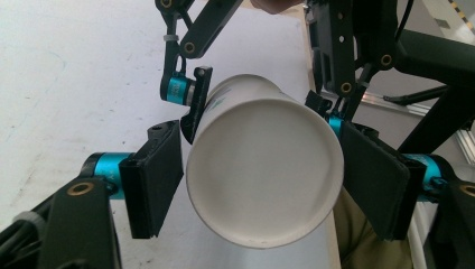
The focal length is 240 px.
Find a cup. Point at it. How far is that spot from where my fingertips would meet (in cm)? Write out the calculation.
Where the fingertips would meet: at (258, 150), depth ≈ 11.4 cm
Cup: at (264, 165), depth ≈ 7.8 cm
Ahead = object depth - fingertip depth = 7.8 - 11.4 = -3.6 cm
Right of the fingertips ≈ -0.1 cm
Down from the fingertips ≈ 0.2 cm
Straight-line distance = √(ahead² + right² + down²) = √((-3.6)² + (-0.1)² + 0.2²) = 3.6 cm
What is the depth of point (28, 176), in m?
0.209
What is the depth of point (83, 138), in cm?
23.7
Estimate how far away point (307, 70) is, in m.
0.346
